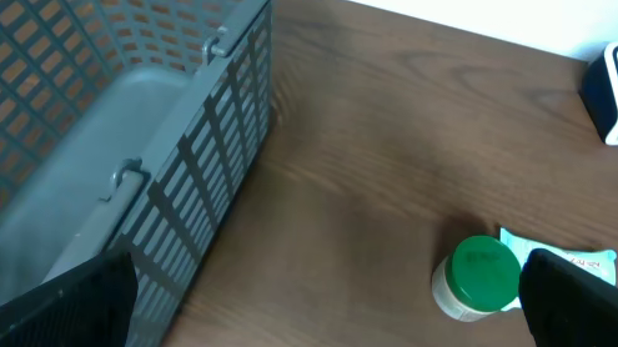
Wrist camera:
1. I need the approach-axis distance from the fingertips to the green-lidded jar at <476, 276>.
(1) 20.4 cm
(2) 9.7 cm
1
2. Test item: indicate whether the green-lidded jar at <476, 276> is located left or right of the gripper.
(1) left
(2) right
2
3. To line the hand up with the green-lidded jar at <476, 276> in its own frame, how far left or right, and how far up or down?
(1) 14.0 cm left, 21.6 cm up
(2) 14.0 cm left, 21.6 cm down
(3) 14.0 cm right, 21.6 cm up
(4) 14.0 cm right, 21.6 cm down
4
